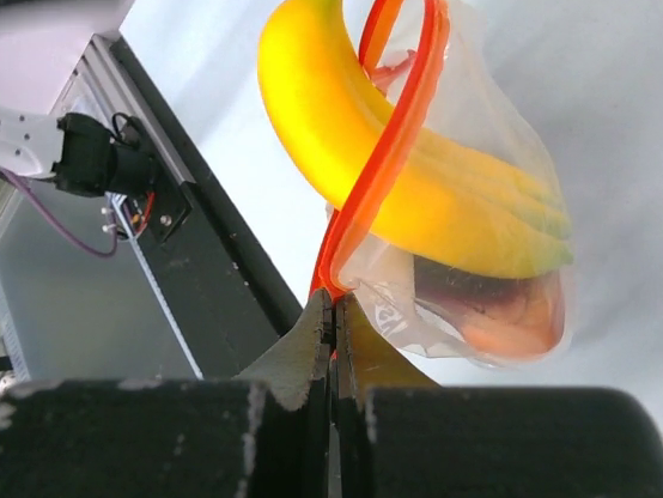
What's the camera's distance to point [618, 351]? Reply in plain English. It's 13.1in away.
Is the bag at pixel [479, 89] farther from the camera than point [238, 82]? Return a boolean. False
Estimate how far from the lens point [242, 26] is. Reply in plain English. Roughly 22.6in.
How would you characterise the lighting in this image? Bright, with soft shadows.
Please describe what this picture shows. A robotic gripper holds the red-orange rim of a clear plastic bag containing yellow bananas and other items above a white surface, with dark and metallic equipment at the left.
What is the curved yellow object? It is a banana, or a bunch of bananas, possibly artificial.
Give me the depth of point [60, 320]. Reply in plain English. About 29.7in.
